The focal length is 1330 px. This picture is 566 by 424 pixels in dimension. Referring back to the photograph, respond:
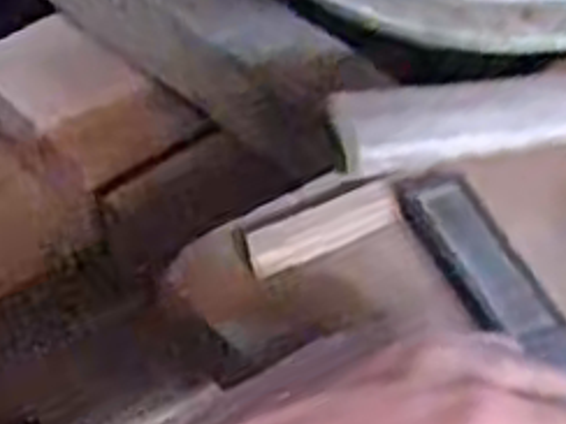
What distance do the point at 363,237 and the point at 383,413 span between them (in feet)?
0.477

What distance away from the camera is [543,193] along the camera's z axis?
50.3 cm

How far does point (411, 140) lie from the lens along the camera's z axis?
1.650ft

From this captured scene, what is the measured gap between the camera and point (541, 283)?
19.38 inches

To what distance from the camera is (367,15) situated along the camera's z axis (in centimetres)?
48.8

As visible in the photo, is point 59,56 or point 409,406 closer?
point 409,406

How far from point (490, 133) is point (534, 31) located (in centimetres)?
4.8

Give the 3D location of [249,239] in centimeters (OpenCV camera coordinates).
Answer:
(-1.2, 1.0, 48.6)

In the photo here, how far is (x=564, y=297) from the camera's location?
0.491m

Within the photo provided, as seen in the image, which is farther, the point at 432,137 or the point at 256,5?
the point at 256,5

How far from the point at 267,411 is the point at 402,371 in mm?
38

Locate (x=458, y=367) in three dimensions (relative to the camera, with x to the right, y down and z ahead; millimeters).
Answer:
(47, 42, 360)

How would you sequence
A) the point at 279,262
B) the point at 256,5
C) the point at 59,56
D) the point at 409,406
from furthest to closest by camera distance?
1. the point at 59,56
2. the point at 256,5
3. the point at 279,262
4. the point at 409,406

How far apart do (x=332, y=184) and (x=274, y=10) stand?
0.162 m

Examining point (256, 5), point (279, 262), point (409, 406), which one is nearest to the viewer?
point (409, 406)

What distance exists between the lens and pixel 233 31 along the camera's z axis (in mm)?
640

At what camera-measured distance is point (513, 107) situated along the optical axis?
51.1cm

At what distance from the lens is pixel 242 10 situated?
2.103 ft

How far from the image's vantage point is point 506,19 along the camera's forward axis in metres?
0.467

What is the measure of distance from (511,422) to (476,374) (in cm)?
1.6

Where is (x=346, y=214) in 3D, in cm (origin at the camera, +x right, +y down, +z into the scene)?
(2.4, 0.1, 49.6)

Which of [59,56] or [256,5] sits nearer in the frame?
[256,5]

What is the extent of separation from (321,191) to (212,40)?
0.167 m
